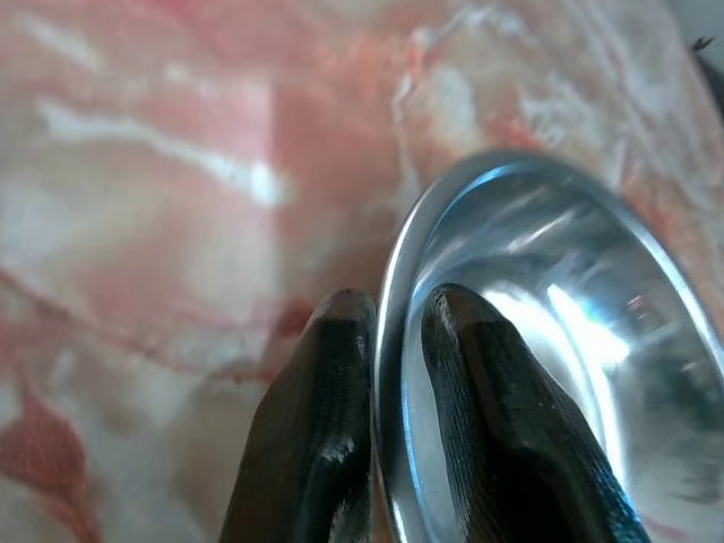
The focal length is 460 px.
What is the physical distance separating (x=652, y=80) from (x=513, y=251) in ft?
1.033

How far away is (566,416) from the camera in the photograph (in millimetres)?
64

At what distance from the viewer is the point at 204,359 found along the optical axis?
0.117m

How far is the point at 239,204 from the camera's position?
0.455 feet

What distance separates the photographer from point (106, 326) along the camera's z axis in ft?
0.359

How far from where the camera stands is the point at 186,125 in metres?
0.140

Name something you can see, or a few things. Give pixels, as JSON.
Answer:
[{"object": "bowl", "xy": [533, 341]}]

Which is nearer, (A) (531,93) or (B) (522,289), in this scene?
(B) (522,289)

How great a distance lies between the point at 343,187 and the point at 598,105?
0.233 meters

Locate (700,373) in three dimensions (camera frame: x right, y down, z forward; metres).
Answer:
(0.126, 0.038, 0.172)

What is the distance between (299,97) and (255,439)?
135 millimetres

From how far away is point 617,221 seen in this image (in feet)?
0.543

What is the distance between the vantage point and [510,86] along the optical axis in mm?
251

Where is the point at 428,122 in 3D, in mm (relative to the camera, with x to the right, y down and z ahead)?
(28, -66, 201)

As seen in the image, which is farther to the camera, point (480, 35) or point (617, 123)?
point (617, 123)

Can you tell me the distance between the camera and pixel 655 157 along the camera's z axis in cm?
32.6

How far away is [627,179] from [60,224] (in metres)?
0.303

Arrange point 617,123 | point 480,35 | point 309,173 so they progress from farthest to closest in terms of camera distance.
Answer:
point 617,123 → point 480,35 → point 309,173
